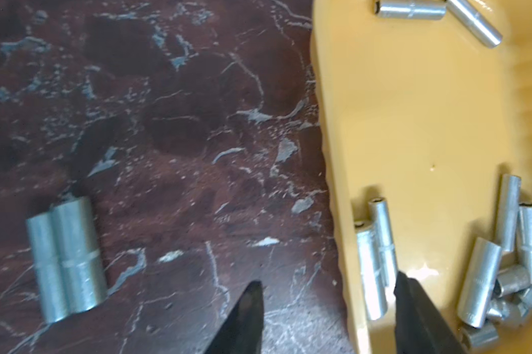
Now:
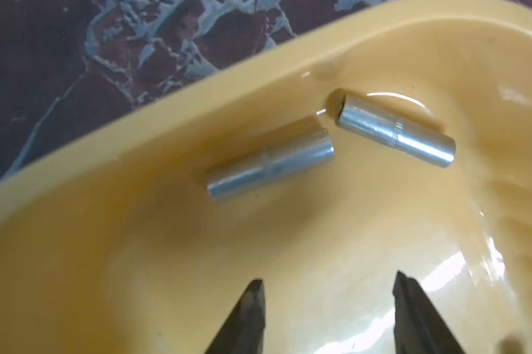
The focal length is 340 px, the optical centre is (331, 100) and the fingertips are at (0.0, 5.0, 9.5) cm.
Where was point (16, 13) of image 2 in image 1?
out of view
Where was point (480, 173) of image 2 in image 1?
[510, 60]
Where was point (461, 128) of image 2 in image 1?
[505, 32]
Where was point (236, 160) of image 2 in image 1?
out of view
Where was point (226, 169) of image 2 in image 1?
out of view
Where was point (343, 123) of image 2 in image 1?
[448, 4]
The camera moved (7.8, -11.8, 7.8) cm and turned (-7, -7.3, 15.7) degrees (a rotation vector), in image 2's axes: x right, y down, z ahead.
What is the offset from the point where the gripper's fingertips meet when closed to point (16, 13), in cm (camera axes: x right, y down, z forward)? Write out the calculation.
Same point in image 1: out of view, so can't triangulate
Depth by eye ~ 12.1 cm
Right of the camera ~ -11.2 cm
Down from the camera ~ -2.9 cm
Offset = (right, down, depth) - fingertips = (-11.2, -2.9, 12.1) - (0.0, 5.0, 9.5) = (-11.2, -7.9, 2.6) cm
Is that point where the fingertips would close? no
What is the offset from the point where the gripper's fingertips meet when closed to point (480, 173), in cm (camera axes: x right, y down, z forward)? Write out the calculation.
Same point in image 1: (510, 60)
Lens distortion: small
Without the rotation = (510, 60) rotated by (7, 7.3, -15.7) degrees = (550, -47)
Parallax in y = -47 - 173 = -220 px
Pixels from centre = -47 - 100 = -147 px
Depth = (focal length * move down - pixels from centre * move ahead) / parallax = (340 * (-11.8) - (-147) * 7.8) / (-220) = (-4012 - (-1146.6)) / (-220) = -2865.4 / (-220) = 13.0 cm
Right of the camera ~ 5.7 cm
Down from the camera ~ 2.6 cm
Offset = (right, down, depth) - fingertips = (5.7, 2.6, 13.0) - (0.0, 5.0, 9.5) = (5.7, -2.4, 3.5) cm
Is that point where the fingertips would close? no
